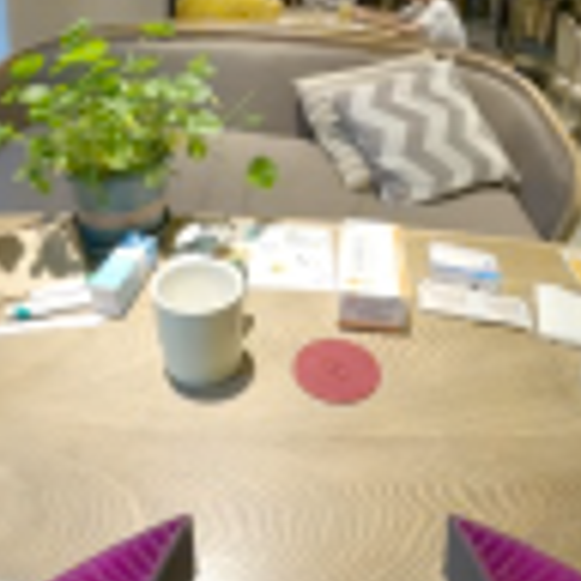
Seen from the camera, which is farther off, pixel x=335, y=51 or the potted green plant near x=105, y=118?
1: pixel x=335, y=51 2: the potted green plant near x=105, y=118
1: pixel x=335, y=51

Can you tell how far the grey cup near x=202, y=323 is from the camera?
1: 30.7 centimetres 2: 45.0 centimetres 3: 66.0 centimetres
2: 45.0 centimetres

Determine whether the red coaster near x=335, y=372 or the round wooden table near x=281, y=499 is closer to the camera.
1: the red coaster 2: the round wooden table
2: the round wooden table

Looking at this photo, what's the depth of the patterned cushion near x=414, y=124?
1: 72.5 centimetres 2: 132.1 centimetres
2: 132.1 centimetres

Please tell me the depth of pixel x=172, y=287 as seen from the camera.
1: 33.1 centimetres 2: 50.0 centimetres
2: 50.0 centimetres

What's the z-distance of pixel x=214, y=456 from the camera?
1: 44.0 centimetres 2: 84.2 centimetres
1: 44.0 centimetres

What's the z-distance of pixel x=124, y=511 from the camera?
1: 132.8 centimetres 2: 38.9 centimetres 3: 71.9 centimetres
2: 38.9 centimetres

